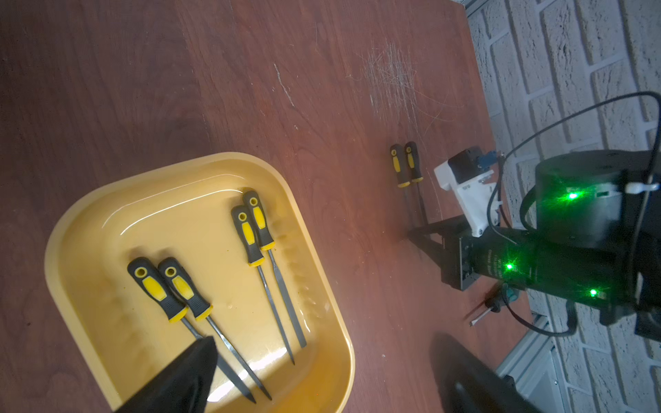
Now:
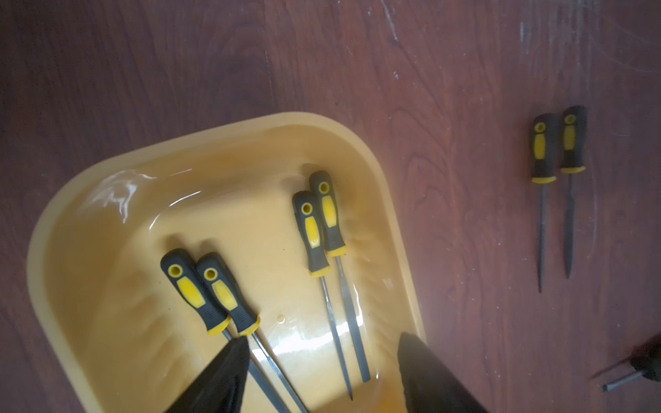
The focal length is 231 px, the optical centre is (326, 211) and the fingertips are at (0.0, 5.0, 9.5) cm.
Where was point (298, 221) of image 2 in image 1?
[236, 226]
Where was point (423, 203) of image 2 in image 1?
[327, 209]
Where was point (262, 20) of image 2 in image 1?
[199, 95]
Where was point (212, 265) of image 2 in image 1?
[171, 265]
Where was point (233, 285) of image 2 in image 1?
[189, 279]
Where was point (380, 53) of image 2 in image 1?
[284, 114]
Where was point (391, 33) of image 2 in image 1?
[290, 102]
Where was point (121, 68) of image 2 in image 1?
[89, 128]
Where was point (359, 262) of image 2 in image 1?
[286, 252]
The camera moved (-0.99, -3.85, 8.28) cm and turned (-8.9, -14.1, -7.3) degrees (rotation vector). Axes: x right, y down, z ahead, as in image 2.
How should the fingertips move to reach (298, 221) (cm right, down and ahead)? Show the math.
Match in image 1: (236, 226)
Lens distortion: small
Corrected for the turn = (236, 226) rotated by (8.9, 14.1, 7.3) degrees = (298, 183)
Disparity in y = 183 − 221 = -38 px
Pixels from centre = 183 − 211 = -28 px
Depth = (focal length × move down − pixels from centre × move ahead) ÷ disparity = (231 × (-3.85) − (-28) × 8.28) ÷ (-38) = (-889.35 − (-231.84)) ÷ (-38) = -657.51 ÷ (-38) = 17.3 cm
Right of the camera = (x − centre x) × depth ÷ focal length = (298 − 326) × 17.3 ÷ 231 = -2.1 cm
Down from the camera = (y − centre y) × depth ÷ focal length = (221 − 211) × 17.3 ÷ 231 = 0.7 cm
From the fingertips = (right, down, depth) − fingertips = (-2.1, 0.7, 17.3) − (0.0, 5.0, 9.5) = (-2.1, -4.3, 7.8) cm
If I closed now, would that point be between the fingertips? no
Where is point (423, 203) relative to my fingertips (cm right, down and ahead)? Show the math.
Match in image 1: (327, 209)
Lens distortion: small
Corrected for the turn = (327, 209) rotated by (8.9, 14.1, 7.3) degrees = (388, 176)
Disparity in x = 388 − 423 = -35 px
Pixels from centre = 388 − 326 = 62 px
Depth = (focal length × move right − pixels from centre × move ahead) ÷ disparity = (231 × (-0.99) − 62 × 8.28) ÷ (-35) = (-228.69 − 513.36) ÷ (-35) = -742.05 ÷ (-35) = 21.2 cm
Right of the camera = (x − centre x) × depth ÷ focal length = (423 − 326) × 21.2 ÷ 231 = 8.9 cm
Down from the camera = (y − centre y) × depth ÷ focal length = (203 − 211) × 21.2 ÷ 231 = -0.7 cm
From the fingertips = (right, down, depth) − fingertips = (8.9, -0.7, 21.2) − (0.0, 5.0, 9.5) = (8.9, -5.7, 11.7) cm
If I closed now, would that point be between the fingertips? no
